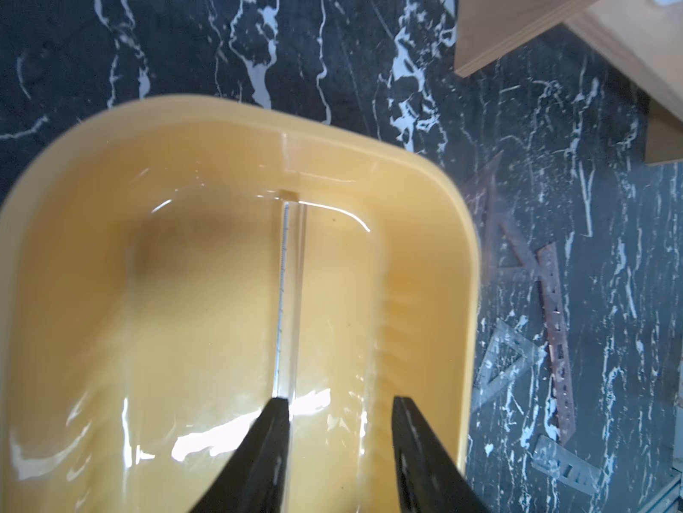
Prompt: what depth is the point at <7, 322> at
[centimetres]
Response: About 6.9 centimetres.

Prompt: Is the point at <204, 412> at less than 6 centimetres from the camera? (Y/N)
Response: N.

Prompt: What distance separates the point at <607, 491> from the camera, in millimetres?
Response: About 378 millimetres.

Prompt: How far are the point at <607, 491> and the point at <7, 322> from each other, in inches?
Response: About 23.4 inches.

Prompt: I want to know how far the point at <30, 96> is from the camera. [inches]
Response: About 4.3 inches.

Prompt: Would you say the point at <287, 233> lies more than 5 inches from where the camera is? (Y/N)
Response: Y.

